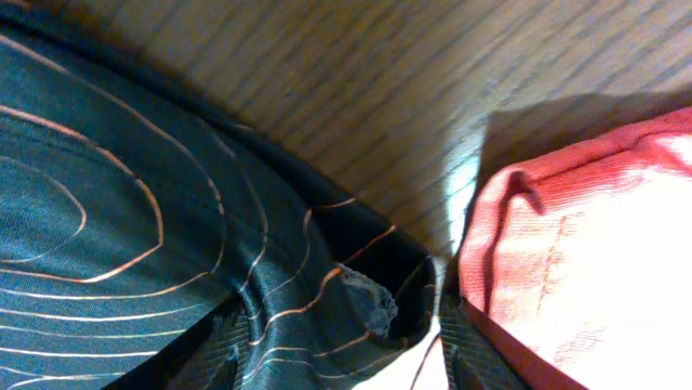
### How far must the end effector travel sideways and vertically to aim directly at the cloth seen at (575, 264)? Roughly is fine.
Right: 56 millimetres / up: 21 millimetres

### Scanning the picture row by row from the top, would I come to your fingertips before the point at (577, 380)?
Yes

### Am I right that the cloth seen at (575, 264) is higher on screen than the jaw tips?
Yes

